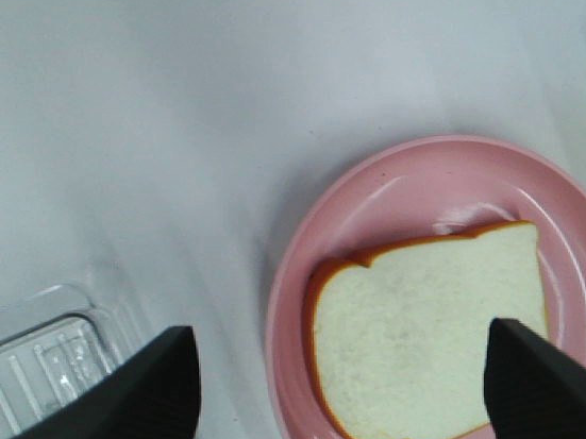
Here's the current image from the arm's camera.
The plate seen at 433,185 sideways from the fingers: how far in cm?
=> Should be 5.4 centimetres right.
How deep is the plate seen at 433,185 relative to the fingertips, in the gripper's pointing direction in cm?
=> 17.3 centimetres ahead.
